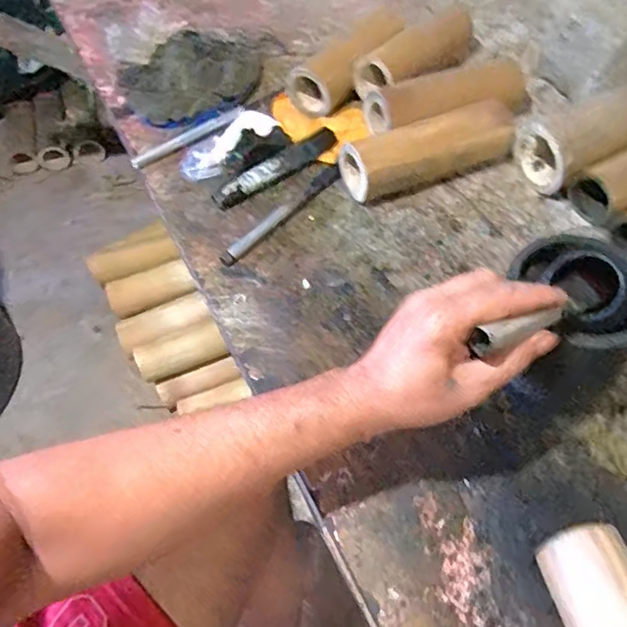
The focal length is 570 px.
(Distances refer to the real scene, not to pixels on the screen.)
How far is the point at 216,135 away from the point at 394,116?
0.664ft

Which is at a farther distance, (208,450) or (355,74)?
(355,74)

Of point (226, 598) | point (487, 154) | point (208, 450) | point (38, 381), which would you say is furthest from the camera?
point (38, 381)

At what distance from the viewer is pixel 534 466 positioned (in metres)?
0.431

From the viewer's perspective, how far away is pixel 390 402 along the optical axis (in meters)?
0.351

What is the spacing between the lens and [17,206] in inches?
56.04

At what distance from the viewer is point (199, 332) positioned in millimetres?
1014

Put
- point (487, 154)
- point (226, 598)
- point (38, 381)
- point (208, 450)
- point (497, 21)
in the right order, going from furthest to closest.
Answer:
point (38, 381) > point (497, 21) > point (487, 154) > point (226, 598) > point (208, 450)

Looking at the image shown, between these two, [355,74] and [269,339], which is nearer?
[269,339]

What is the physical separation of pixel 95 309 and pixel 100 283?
0.212 feet

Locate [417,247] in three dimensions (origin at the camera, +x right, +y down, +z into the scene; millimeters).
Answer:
(103, -65, 563)

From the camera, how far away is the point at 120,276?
3.771ft

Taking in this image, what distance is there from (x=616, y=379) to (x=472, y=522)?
176 mm

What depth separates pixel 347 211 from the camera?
23.29 inches

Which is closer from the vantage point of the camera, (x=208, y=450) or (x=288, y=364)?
(x=208, y=450)

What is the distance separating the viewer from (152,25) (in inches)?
30.73

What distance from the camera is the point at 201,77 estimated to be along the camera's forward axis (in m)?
0.717

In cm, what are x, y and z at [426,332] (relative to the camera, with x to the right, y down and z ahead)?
(6.7, 1.1, 33.6)

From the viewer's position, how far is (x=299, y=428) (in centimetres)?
34.9

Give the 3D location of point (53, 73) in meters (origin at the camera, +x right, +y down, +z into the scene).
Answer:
(-0.633, -0.581, 1.409)

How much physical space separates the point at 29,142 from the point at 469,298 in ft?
4.509

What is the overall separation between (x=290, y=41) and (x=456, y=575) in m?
0.683
